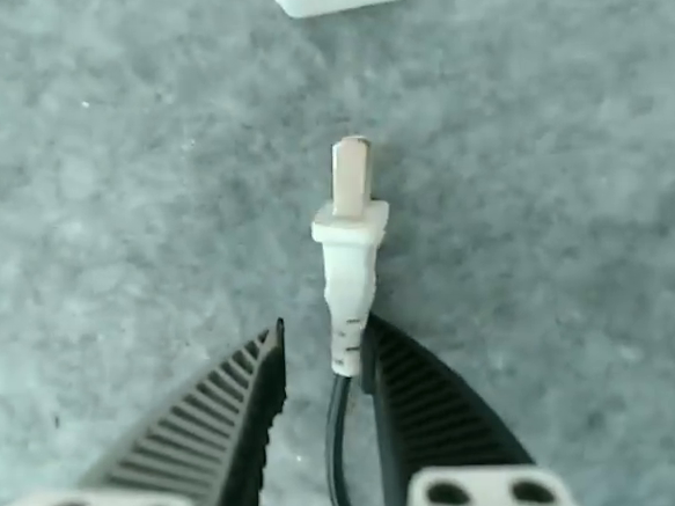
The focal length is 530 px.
* **the spot at pixel 567,90 range from camera:** 10.6 cm
* **straight-line distance the spot at pixel 154,177 to the spot at pixel 657,402:** 13.0 cm
* **the spot at pixel 96,393 or the spot at pixel 7,28 in front:** the spot at pixel 7,28
* **lens-to-spot at pixel 154,177 distance:** 11.7 cm
